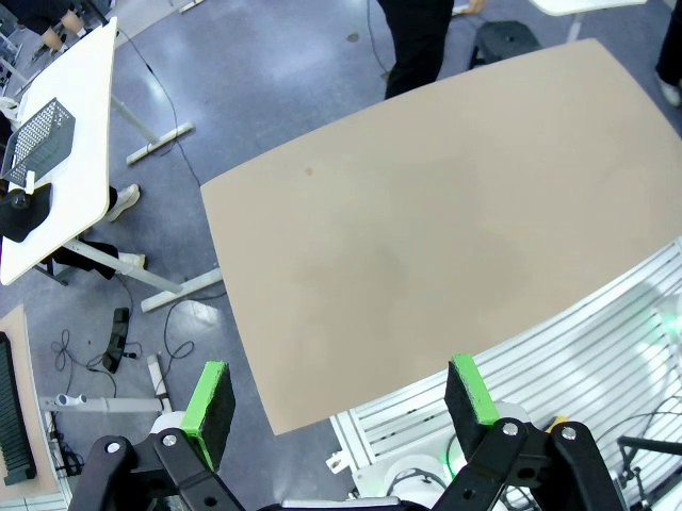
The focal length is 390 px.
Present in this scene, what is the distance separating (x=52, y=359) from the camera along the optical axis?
73.55 inches

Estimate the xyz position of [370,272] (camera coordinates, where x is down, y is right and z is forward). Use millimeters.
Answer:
(19, 58, 748)

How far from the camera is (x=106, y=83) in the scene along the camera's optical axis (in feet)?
3.75

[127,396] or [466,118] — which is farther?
[127,396]

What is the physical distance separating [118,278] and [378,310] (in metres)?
1.78

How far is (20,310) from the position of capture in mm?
920

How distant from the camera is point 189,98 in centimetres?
223.2

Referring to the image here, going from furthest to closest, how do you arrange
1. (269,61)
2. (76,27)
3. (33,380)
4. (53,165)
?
1. (76,27)
2. (269,61)
3. (53,165)
4. (33,380)

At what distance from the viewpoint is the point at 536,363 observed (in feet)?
2.48

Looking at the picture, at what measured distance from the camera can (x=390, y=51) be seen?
202.5 centimetres

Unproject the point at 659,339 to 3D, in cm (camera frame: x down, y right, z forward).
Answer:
(18.8, 77.9, 70.0)

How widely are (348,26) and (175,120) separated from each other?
126.4 centimetres

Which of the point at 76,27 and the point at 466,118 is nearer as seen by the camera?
the point at 466,118

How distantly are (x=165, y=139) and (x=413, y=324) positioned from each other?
2.02 metres

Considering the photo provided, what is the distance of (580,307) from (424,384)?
406mm

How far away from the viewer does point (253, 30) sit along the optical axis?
233.4 cm

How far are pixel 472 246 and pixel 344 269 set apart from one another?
256 mm

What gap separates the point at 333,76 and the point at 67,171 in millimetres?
1527

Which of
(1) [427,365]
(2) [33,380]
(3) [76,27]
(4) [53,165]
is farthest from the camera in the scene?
(3) [76,27]

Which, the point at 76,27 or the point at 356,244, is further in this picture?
the point at 76,27

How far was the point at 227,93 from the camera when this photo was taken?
7.110ft

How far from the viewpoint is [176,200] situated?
199.2 centimetres

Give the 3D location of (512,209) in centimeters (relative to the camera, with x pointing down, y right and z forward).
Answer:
(-10.8, 34.9, 72.9)
